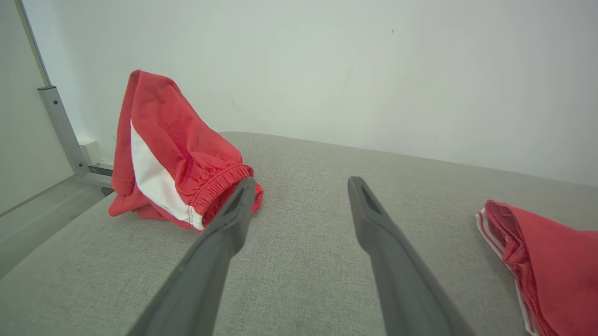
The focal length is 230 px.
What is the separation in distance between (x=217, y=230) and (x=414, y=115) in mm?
653

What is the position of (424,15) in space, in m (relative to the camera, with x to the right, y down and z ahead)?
(0.288, -0.373, 0.503)

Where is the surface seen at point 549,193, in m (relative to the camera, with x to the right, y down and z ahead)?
(0.446, 0.028, 0.380)

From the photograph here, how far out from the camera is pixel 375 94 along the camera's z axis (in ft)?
1.958

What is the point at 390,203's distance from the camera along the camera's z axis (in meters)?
0.309

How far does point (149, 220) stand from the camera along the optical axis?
26.6 cm

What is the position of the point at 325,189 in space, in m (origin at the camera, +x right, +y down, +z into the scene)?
(0.038, 0.017, 0.325)

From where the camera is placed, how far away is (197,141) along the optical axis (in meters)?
0.247

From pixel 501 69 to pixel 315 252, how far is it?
647mm

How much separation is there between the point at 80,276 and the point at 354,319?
0.854 feet

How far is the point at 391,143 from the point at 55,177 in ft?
3.536

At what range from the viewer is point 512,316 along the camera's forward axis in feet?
0.639

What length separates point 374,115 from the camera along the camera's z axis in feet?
2.038

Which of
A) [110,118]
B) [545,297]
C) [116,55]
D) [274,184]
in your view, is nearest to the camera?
[545,297]

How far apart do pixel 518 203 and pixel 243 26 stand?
0.690 m

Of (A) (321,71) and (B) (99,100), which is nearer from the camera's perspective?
(A) (321,71)

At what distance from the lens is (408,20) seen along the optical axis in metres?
0.512

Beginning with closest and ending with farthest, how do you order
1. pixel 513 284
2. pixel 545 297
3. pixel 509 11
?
pixel 545 297 < pixel 513 284 < pixel 509 11

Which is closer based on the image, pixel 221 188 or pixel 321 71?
pixel 221 188

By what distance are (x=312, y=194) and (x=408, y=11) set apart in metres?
0.506

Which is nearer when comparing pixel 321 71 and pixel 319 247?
pixel 319 247

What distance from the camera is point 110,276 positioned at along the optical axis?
0.687 ft

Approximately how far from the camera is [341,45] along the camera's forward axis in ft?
1.832
